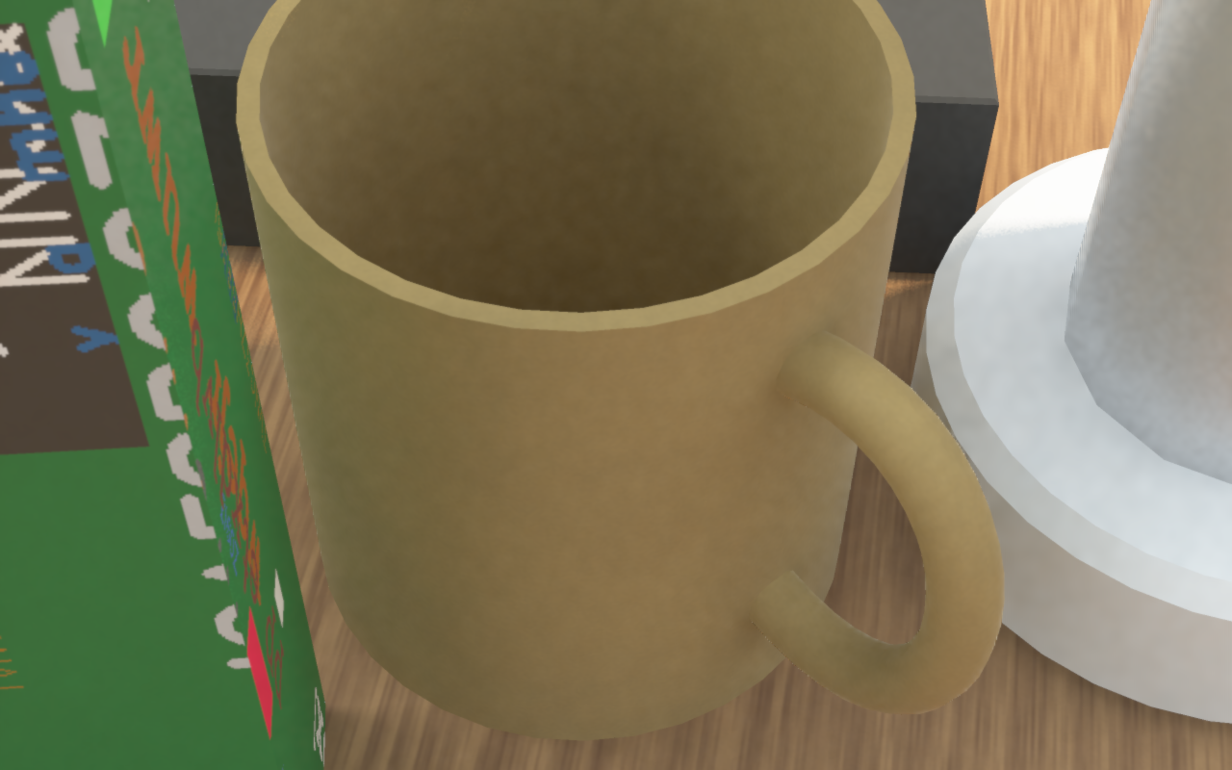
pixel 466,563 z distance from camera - 25.8 centimetres
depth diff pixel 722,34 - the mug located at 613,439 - 5.2 centimetres
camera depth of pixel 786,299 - 22.5 centimetres
